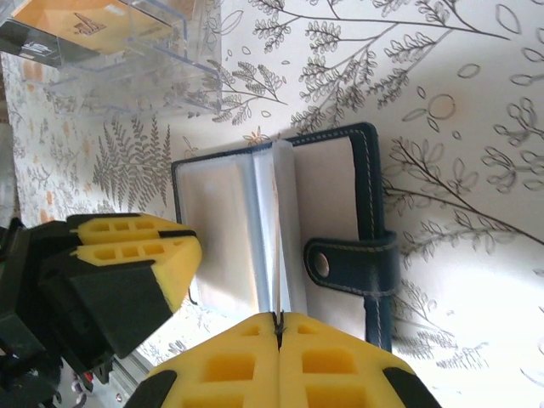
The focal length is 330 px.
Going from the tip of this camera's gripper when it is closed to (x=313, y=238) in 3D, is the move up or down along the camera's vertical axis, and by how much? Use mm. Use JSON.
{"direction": "up", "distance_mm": 21}

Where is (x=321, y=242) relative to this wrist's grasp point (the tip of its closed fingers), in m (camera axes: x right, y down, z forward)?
(0.018, -0.020, 0.042)

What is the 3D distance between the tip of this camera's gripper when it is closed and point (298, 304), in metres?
0.06

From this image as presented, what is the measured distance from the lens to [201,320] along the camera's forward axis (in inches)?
9.66

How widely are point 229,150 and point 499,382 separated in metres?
0.16

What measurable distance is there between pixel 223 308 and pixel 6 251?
11.9 centimetres

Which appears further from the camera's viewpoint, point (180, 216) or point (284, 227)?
point (180, 216)

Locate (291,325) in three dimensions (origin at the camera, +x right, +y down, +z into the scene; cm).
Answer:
(0.4, 3.0, 8.3)

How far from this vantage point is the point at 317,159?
5.44 inches

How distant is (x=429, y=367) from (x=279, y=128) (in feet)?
0.42

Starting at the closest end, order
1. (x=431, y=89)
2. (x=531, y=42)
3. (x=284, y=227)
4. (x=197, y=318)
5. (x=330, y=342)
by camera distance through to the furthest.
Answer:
(x=330, y=342) < (x=531, y=42) < (x=431, y=89) < (x=284, y=227) < (x=197, y=318)

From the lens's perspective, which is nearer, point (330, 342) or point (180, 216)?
point (330, 342)

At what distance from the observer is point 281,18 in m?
0.16

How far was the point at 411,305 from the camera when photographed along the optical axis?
138mm

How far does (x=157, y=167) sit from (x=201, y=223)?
78 mm

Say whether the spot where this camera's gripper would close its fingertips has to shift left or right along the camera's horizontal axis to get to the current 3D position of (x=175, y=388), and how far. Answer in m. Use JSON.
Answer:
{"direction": "left", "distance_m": 0.019}

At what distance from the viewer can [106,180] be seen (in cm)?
32.1

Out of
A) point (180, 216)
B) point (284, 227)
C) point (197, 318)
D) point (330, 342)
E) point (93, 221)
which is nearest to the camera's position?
point (330, 342)

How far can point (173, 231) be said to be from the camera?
19.5cm

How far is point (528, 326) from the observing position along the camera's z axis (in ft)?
0.37

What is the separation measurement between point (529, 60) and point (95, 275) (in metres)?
0.18

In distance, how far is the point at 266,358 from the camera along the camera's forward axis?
2.66 inches

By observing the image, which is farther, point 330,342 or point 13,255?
point 13,255

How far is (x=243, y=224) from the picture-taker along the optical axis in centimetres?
17.9

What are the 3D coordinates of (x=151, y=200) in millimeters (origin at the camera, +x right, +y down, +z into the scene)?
(-99, -3, 268)

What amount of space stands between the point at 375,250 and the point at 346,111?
64 mm

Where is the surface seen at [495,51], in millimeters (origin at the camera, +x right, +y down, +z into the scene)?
(72, -50, 107)
